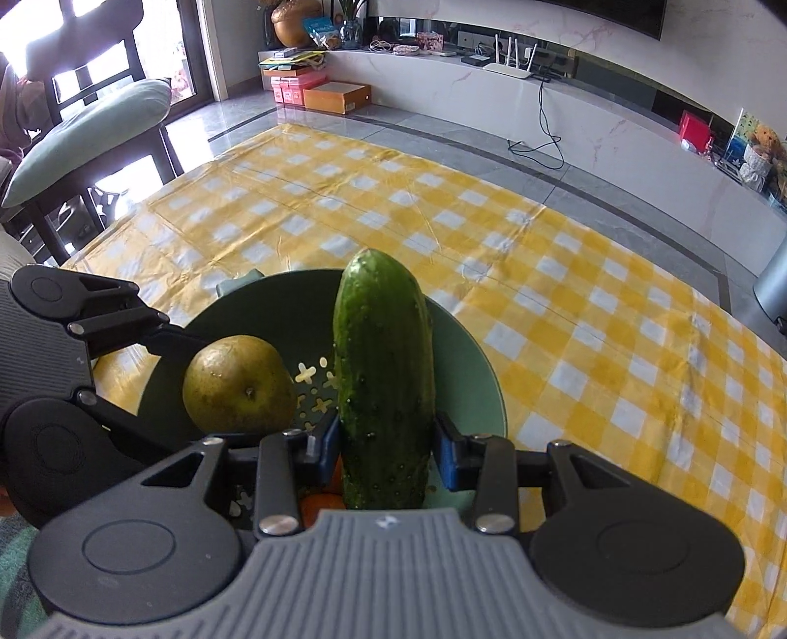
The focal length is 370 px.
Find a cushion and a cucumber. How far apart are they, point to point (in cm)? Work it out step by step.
Cushion: at (116, 118), depth: about 53.2 cm
Cucumber: at (381, 316), depth: about 11.1 cm
Difference across the image: about 74.1 cm
Depth difference = 53.2 - 11.1 = 42.1 cm
Distance = sqrt(difference across the image^2 + depth difference^2) = sqrt(74.1^2 + 42.1^2) = 85.2 cm
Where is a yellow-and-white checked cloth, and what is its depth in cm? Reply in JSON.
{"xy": [610, 356], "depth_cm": 28.2}
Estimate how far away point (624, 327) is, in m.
0.30
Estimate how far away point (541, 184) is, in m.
1.21
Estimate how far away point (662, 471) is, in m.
0.22
